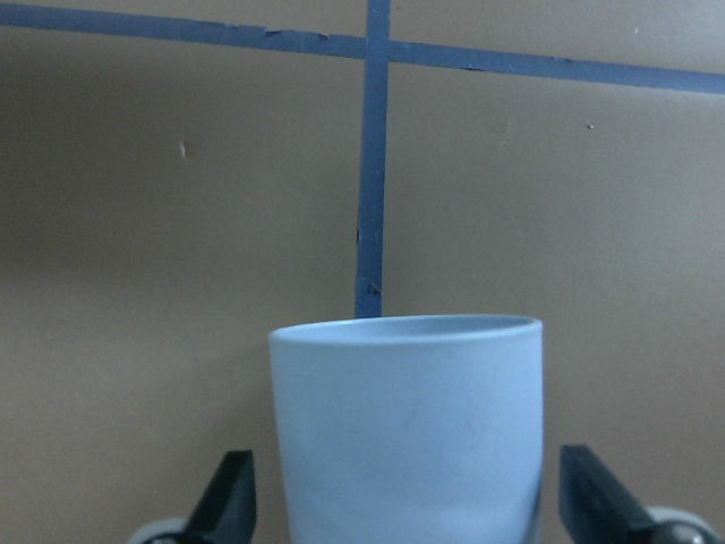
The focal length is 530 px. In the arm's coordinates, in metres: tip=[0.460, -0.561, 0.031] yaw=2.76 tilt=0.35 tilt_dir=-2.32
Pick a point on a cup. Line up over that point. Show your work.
Cup: pixel (411, 422)
Where the gripper would land: (404, 463)
Gap right in the picture ~ -0.003 m
Gap up in the picture ~ 0.014 m
Picture right, in the arm's axes = (cos(yaw), sin(yaw)) = (cos(2.76), sin(2.76)) = (-0.928, 0.372)
Picture up, in the arm's axes = (-sin(yaw), cos(yaw)) = (-0.372, -0.928)
Move = gap right * picture right + gap up * picture up = -0.003 * (-0.928, 0.372) + 0.014 * (-0.372, -0.928) = (-0.002, -0.014) m
New position = tip + move = (0.460, -0.561) + (-0.002, -0.014) = (0.458, -0.575) m
Length of the move = sqrt((-0.002)**2 + (-0.014)**2) = 0.014 m
Lined up to begin with (within 0.02 m)? 0.014 < 0.02, so yes
